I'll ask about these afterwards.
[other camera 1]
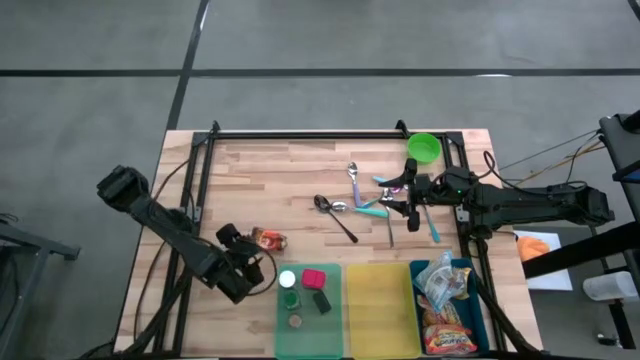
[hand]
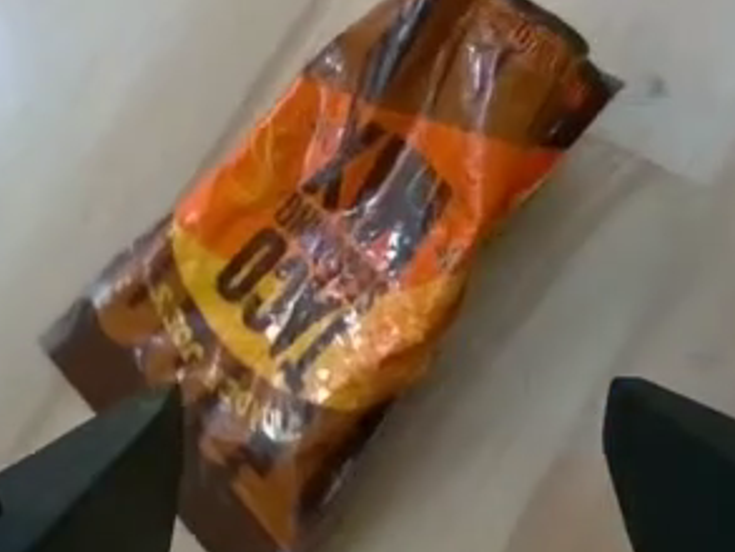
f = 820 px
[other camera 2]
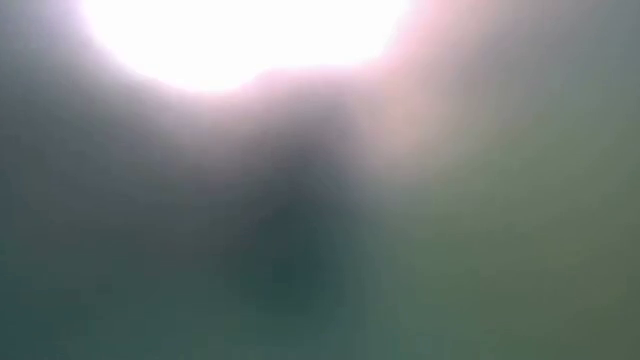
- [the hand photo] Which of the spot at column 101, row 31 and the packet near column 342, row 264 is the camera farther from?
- the spot at column 101, row 31
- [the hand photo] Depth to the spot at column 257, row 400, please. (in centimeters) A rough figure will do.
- around 16 centimeters
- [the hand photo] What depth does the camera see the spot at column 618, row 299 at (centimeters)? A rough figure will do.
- around 17 centimeters
